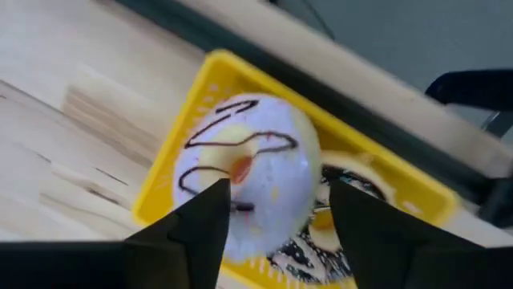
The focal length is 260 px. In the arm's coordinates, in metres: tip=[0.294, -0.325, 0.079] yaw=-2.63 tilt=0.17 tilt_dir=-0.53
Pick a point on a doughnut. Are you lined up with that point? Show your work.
Doughnut: at (252, 144)
Where the gripper would land: (281, 190)
Offset right in the image ≈ -0.014 m
Offset up in the image ≈ 0.018 m
Image right, in the arm's axes = (cos(yaw), sin(yaw)) = (cos(-2.63), sin(-2.63)) = (-0.872, -0.490)
Image up, in the arm's axes = (-sin(yaw), cos(yaw)) = (0.490, -0.872)
Move = offset right × image right + offset up × image up = -0.014 × (-0.872, -0.490) + 0.018 × (0.490, -0.872) = (0.021, -0.009) m
Target = tip + move = (0.294, -0.325) + (0.021, -0.009) = (0.315, -0.334) m
Distance to move = √(0.021² + (-0.009)²) = 0.023 m
Lined up (within 0.02 m)? 0.023 ≥ 0.02, so no
